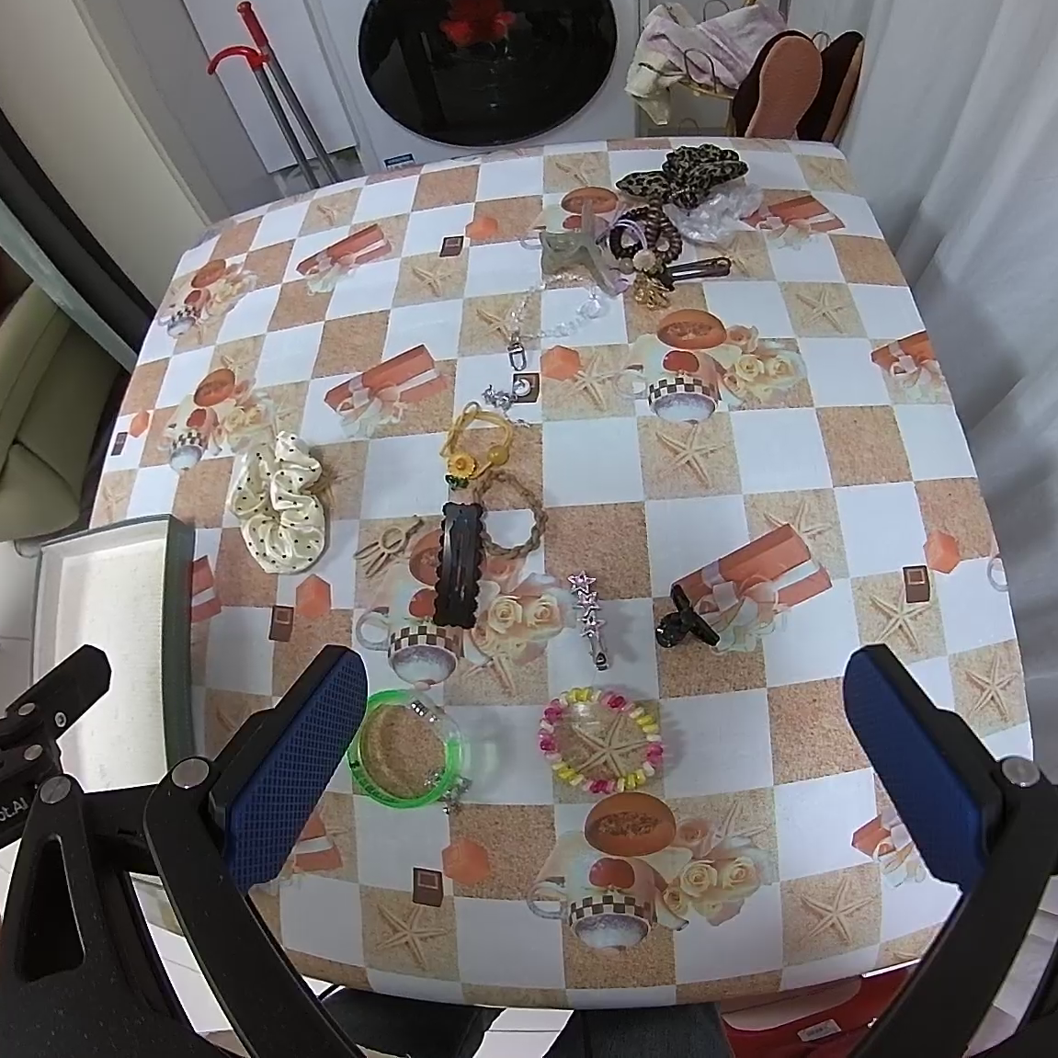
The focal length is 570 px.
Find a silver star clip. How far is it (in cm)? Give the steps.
Location: (593, 618)
Opposite edges: (579, 572), (604, 670)
Apparent size = sqrt((604 - 579)^2 + (670 - 572)^2) = 101 px
True size ≈ 6.3 cm
Distance = focal length * true size / apparent size = 570 * 6.3 / 101 = 35.6 cm
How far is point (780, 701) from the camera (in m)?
0.319
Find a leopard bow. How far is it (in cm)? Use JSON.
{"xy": [692, 176], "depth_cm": 43.5}
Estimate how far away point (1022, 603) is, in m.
0.505
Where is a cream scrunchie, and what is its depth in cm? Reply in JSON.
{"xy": [280, 514], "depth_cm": 36.1}
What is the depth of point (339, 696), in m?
0.095
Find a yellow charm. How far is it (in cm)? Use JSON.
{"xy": [472, 443], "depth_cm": 39.5}
